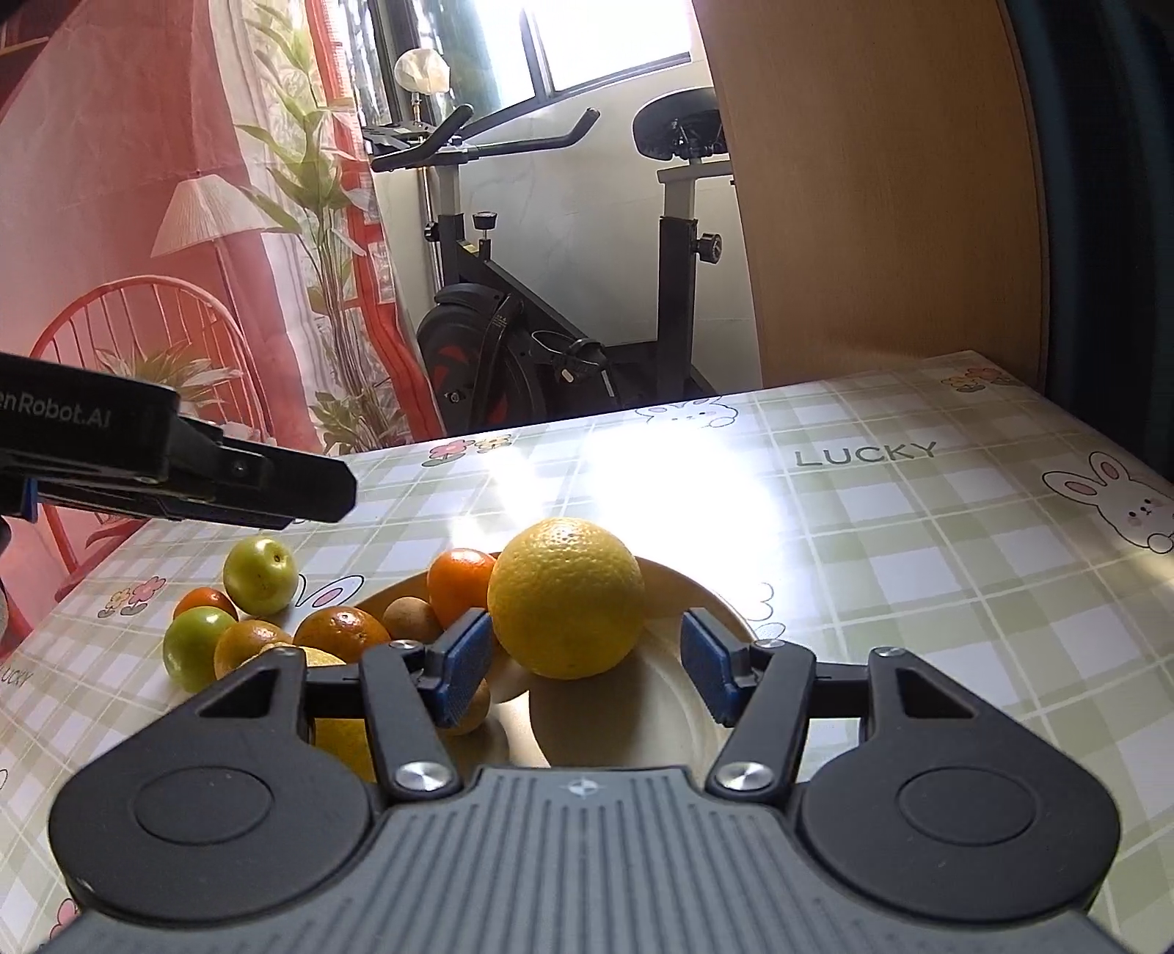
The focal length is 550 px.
Question: Does the lemon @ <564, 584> measure narrower than 4 cm?
(1) No
(2) Yes
Answer: (1) No

Question: which direction does the tan plate @ <642, 713> need to be dragged to reach the orange @ <205, 594>, right or left?
(1) right
(2) left
Answer: (2) left

Question: Horizontally in the photo, is the path from the lemon to the orange @ <205, 594> to the right or to the left?
(1) left
(2) right
Answer: (1) left

Question: Okay, so there's the lemon. Is the orange @ <205, 594> farther from the camera than that, or closer?
(1) farther
(2) closer
Answer: (1) farther

